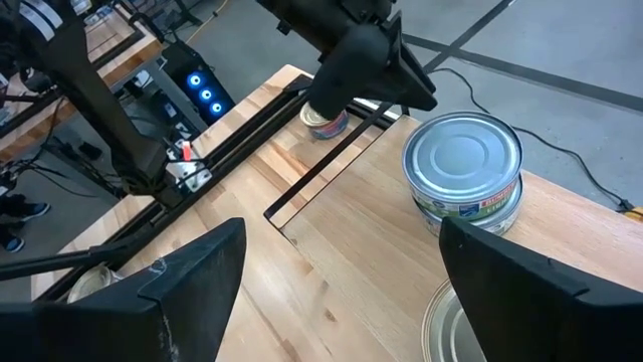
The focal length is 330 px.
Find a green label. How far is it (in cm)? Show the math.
Location: (491, 205)
Endpoints: (419, 205), (504, 204)
Span in pixels = √((504 − 419)² + (205 − 204)²) = 85 px
Physical span ≈ 6.0 cm
Depth = focal length × physical span / span in pixels = 330 × 6.0 / 85 = 23.3 cm
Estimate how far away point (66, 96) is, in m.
0.42
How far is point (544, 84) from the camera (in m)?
1.59
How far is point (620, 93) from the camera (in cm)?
141.6
